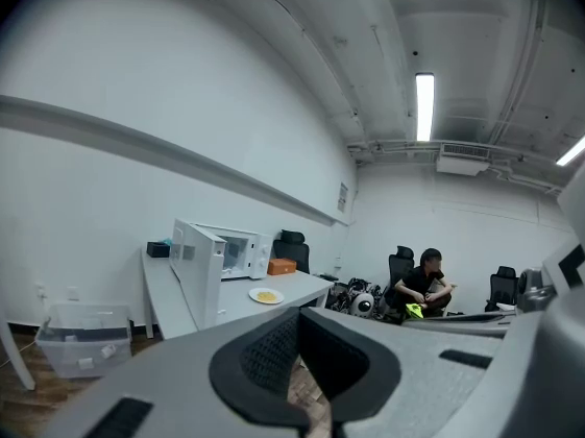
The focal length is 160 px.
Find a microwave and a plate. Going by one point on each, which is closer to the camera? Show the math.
Microwave: pixel (229, 251), depth ≈ 89.5 cm
Plate: pixel (266, 296), depth ≈ 65.1 cm
Comparison: 65.1 < 89.5
Answer: plate
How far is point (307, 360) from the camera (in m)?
0.090
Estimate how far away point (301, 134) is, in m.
1.832
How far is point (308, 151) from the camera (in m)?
1.992
